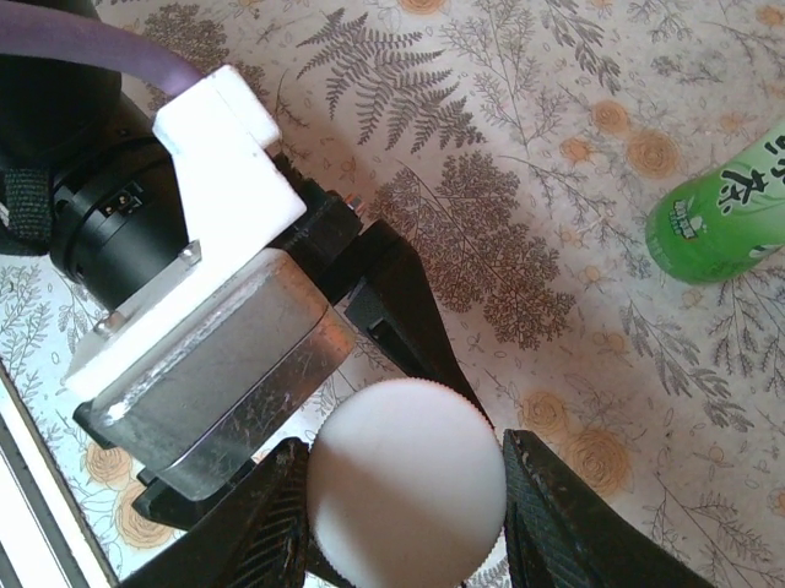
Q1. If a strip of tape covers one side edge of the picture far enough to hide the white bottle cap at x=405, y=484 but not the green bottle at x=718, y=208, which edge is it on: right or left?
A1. left

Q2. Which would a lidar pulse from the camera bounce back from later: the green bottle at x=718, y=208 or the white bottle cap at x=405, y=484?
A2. the green bottle

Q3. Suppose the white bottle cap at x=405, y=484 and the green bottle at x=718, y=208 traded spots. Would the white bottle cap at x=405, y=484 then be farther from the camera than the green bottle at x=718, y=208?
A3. yes

